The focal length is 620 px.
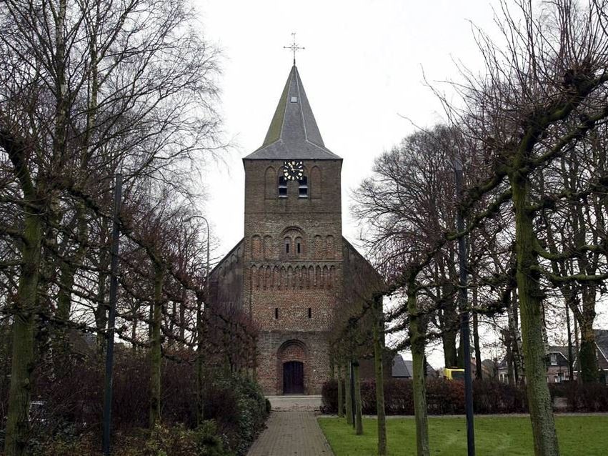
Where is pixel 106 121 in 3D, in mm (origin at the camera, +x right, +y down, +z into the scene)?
(-3457, -1854, 10946)

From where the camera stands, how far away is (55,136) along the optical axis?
23.8ft

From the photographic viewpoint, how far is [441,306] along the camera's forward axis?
426 inches

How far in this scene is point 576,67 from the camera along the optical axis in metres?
5.39

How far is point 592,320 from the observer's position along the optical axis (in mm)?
18291

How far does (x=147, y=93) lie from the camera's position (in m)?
13.1

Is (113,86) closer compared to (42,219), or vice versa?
(42,219)

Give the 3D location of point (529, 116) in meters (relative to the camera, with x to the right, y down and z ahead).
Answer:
(2.14, -1.05, 5.87)

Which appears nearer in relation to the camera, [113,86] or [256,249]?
[113,86]

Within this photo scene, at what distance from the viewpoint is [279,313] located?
3884 centimetres

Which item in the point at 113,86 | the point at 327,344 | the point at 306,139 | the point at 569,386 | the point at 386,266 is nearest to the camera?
the point at 113,86

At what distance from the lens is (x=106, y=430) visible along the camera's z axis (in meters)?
8.90

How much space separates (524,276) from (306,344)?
33.1 m

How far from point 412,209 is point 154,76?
13.5 metres

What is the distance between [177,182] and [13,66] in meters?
10.1

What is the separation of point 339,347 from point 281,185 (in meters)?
19.5

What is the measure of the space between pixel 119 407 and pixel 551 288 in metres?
8.61

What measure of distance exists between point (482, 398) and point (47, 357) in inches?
715

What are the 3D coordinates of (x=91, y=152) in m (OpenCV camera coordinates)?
(-3.27, -1.16, 9.66)

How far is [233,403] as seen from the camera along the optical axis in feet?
48.9

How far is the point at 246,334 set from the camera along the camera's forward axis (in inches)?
1118

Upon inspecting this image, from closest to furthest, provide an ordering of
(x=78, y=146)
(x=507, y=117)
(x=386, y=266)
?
(x=507, y=117), (x=78, y=146), (x=386, y=266)

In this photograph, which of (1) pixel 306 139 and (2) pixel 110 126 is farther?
(1) pixel 306 139
